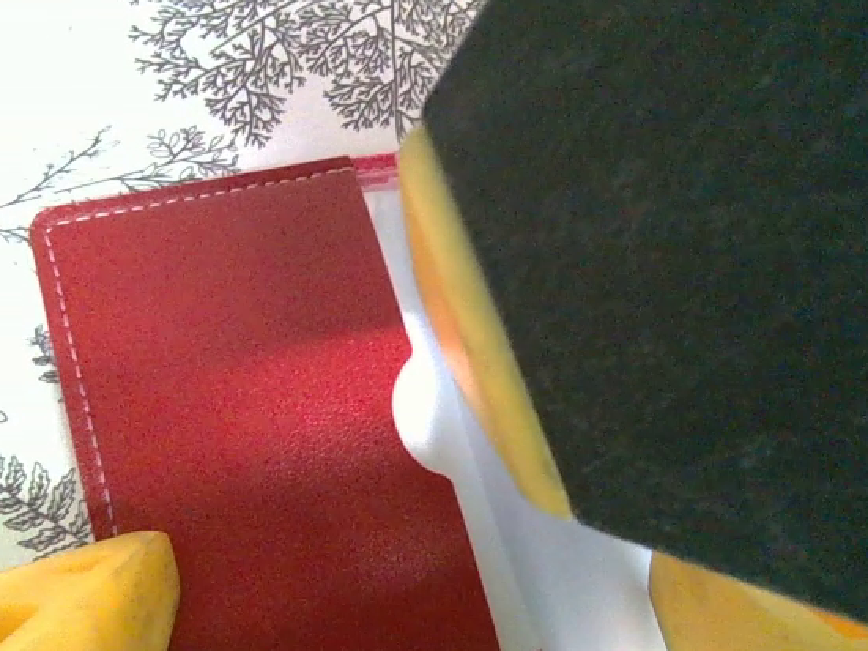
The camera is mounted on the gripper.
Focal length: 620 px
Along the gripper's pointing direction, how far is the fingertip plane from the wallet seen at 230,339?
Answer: about 30 mm
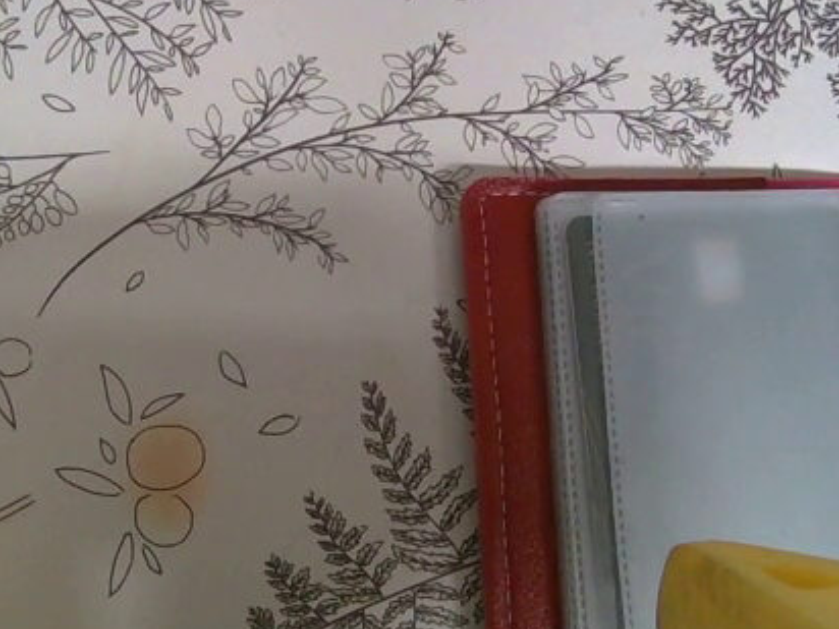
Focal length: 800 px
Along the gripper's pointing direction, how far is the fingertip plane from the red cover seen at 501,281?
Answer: about 55 mm
